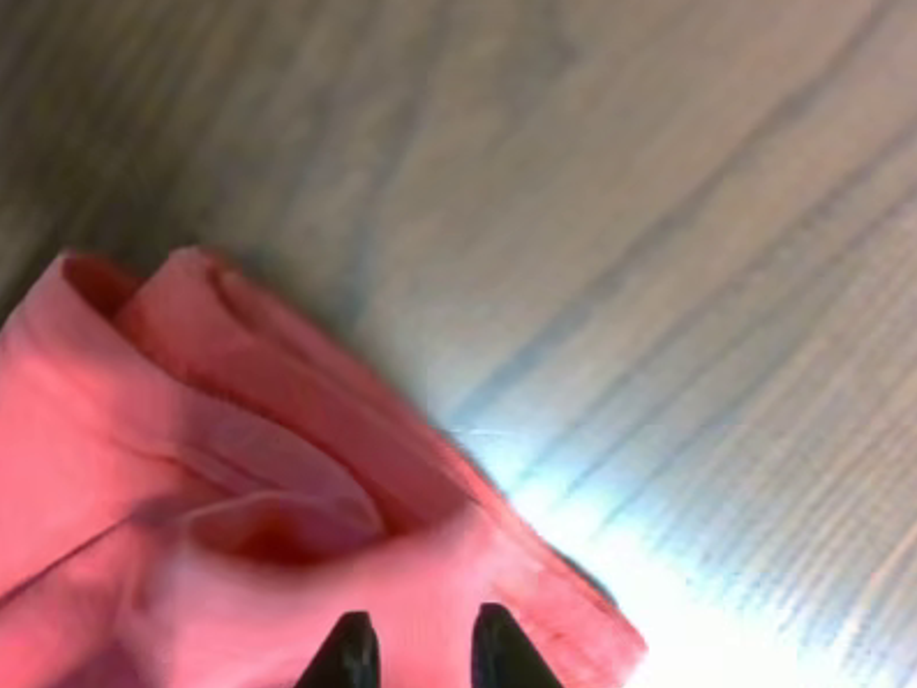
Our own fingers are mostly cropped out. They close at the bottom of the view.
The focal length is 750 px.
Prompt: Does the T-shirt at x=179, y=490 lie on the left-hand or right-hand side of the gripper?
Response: Easy: left.

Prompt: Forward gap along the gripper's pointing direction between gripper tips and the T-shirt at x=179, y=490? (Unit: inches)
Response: Around 2.9 inches to go.

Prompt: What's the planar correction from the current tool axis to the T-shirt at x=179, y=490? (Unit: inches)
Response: It's 2.2 inches left and 0.8 inches down in the gripper's frame.

